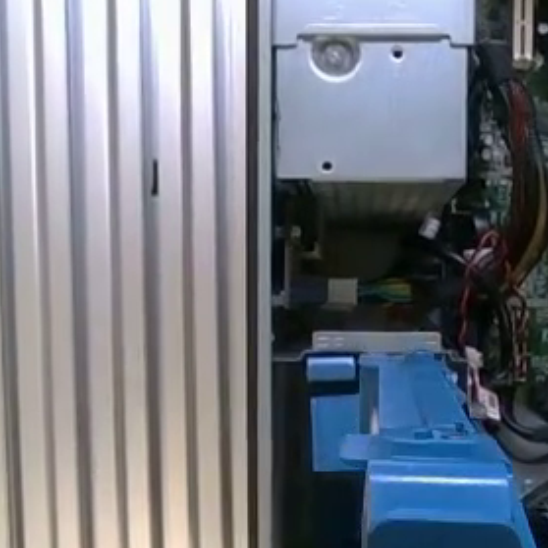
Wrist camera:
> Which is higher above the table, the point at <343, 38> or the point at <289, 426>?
the point at <343, 38>
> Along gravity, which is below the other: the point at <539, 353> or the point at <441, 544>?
the point at <539, 353>
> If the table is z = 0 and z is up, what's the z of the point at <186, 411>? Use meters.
0.000 meters
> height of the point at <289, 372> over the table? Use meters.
0.155 meters
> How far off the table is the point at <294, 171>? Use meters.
0.170 meters
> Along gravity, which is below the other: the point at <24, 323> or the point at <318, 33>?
the point at <24, 323>
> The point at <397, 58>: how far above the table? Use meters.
0.169 meters
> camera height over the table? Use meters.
0.426 meters
